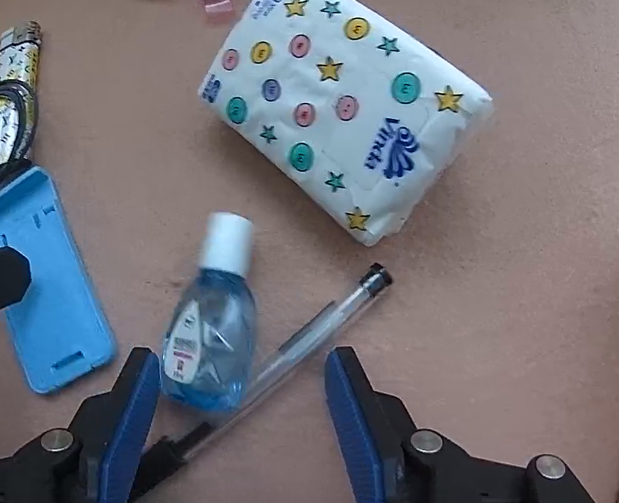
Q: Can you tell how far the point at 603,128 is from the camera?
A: approximately 5.8 inches
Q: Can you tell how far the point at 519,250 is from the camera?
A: approximately 5.3 inches
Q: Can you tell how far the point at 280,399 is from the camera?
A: approximately 4.9 inches
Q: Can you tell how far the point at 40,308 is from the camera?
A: approximately 5.0 inches
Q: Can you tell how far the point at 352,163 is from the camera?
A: approximately 4.4 inches
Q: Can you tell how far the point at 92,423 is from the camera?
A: approximately 3.1 inches
